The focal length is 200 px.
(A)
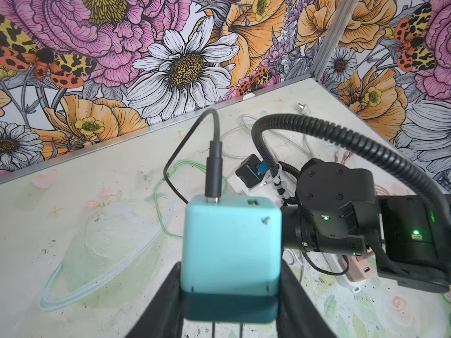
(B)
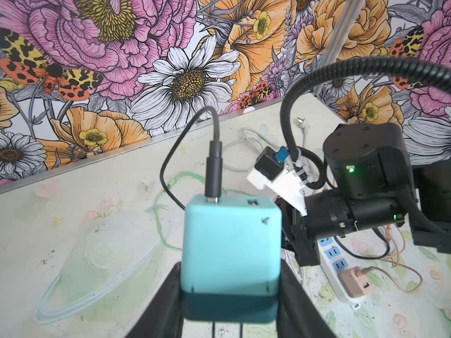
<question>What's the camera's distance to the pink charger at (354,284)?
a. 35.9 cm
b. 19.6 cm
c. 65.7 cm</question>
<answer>a</answer>
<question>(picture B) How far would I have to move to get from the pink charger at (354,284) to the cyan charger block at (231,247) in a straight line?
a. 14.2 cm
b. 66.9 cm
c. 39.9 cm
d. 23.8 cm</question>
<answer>c</answer>
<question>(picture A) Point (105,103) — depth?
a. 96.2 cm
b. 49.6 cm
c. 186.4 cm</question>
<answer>b</answer>
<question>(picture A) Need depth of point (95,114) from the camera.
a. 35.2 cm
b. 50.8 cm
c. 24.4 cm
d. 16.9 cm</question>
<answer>b</answer>
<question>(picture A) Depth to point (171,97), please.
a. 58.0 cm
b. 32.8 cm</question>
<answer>a</answer>
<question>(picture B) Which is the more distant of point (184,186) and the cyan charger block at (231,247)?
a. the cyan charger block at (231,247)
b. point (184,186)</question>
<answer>b</answer>
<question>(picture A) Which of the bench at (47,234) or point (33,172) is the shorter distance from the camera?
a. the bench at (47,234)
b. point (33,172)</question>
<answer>a</answer>
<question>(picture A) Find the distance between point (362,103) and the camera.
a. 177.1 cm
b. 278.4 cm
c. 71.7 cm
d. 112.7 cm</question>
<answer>c</answer>
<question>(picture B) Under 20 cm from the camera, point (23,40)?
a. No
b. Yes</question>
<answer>a</answer>
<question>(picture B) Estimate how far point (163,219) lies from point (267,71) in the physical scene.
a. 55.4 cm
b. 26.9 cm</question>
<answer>a</answer>
